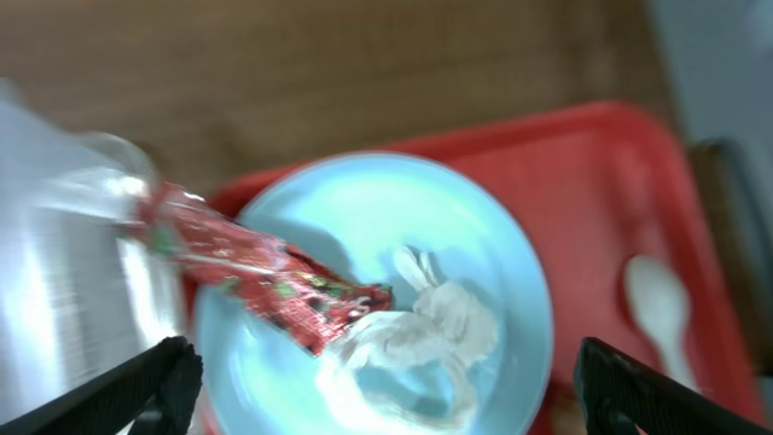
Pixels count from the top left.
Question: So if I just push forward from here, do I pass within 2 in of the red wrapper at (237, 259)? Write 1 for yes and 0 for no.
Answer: 0

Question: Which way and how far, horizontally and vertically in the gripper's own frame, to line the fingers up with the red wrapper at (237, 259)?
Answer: left 3.3 in; down 1.7 in

